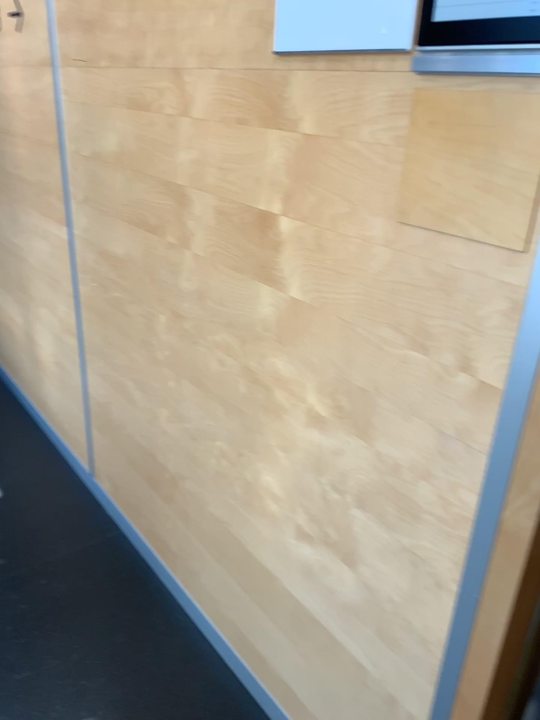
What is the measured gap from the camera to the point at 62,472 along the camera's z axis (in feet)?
8.31

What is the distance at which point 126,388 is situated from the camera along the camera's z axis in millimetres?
1953

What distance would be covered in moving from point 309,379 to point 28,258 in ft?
6.32

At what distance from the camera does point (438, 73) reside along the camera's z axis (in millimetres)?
780

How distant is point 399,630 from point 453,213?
0.75 metres

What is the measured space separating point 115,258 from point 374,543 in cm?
115

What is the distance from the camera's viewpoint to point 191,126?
1.31 meters

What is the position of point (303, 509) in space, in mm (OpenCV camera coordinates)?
(74, 331, 1263)

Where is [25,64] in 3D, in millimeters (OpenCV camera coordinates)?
(-853, -1006, 2094)

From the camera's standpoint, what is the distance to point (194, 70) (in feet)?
4.07

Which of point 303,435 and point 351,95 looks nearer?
point 351,95

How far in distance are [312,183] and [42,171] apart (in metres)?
1.57

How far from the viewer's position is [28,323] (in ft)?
9.25

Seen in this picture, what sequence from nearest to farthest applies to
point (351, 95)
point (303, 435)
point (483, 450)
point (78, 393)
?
point (483, 450)
point (351, 95)
point (303, 435)
point (78, 393)

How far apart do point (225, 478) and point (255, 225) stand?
0.68 meters

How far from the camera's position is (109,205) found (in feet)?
5.74

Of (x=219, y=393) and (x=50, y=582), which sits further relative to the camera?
(x=50, y=582)

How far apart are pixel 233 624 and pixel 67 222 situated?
1370 millimetres

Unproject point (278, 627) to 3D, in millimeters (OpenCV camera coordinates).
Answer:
(24, 678, 1474)

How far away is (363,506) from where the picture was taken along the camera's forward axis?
1095mm

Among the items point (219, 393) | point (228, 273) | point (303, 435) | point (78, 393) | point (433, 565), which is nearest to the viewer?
point (433, 565)

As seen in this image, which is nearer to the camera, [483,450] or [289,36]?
[483,450]

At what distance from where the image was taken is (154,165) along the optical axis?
1.49 meters
